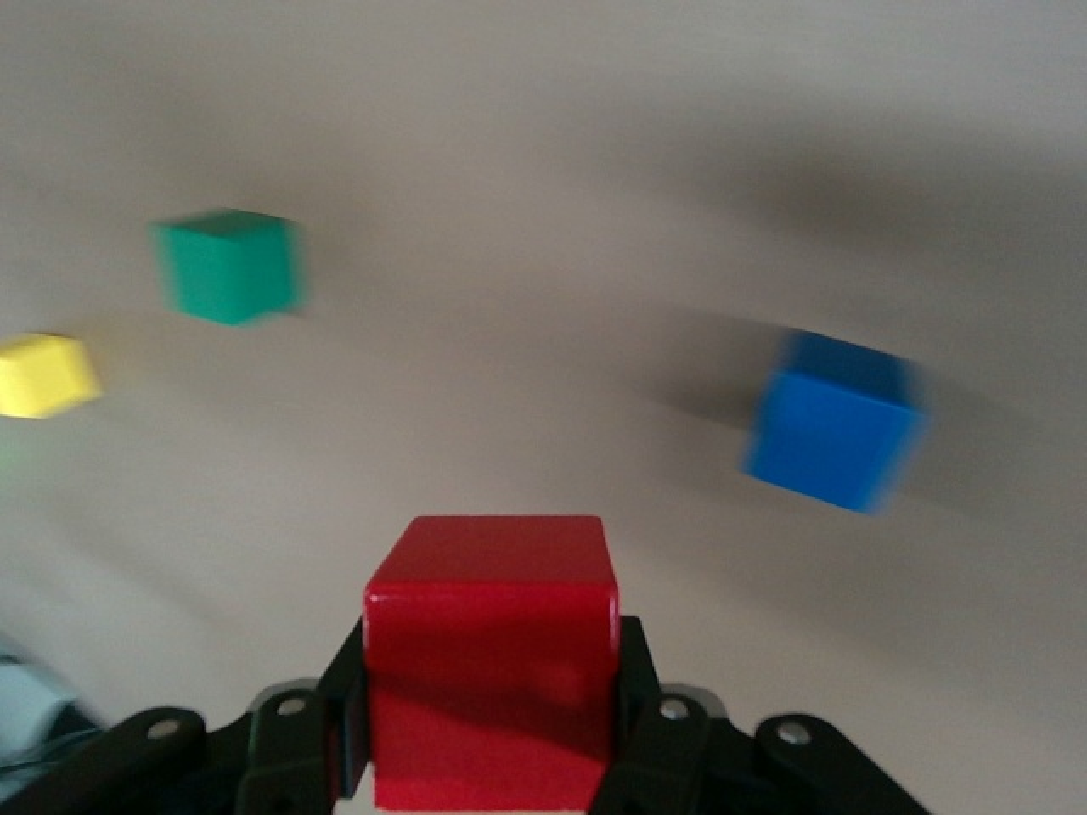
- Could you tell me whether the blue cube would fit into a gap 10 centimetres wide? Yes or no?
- Yes
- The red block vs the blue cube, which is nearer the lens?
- The red block
